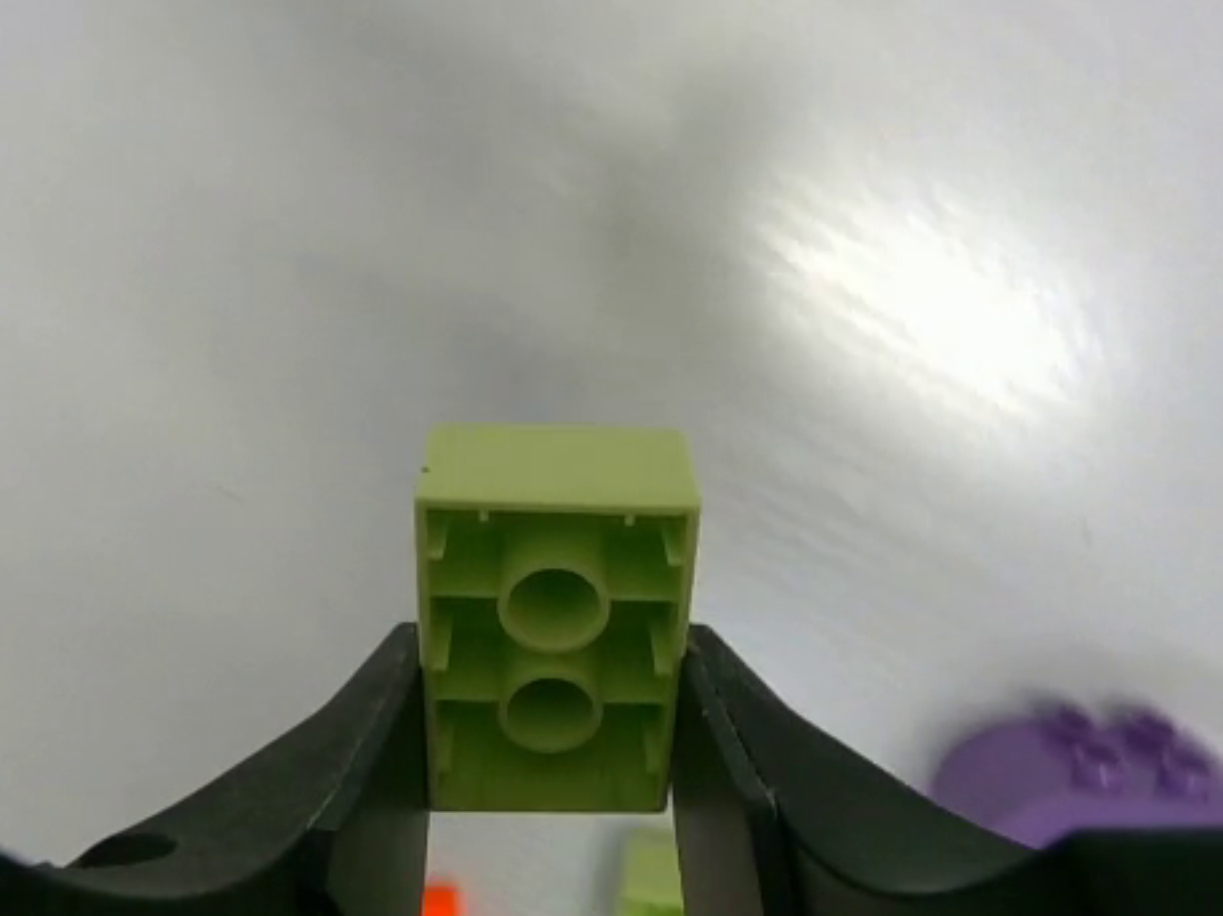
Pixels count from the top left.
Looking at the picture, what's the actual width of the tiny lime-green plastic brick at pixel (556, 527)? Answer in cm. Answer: 3.0 cm.
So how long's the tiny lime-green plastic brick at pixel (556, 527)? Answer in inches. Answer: 1.9 in.
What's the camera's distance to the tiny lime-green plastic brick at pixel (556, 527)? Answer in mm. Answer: 117 mm.
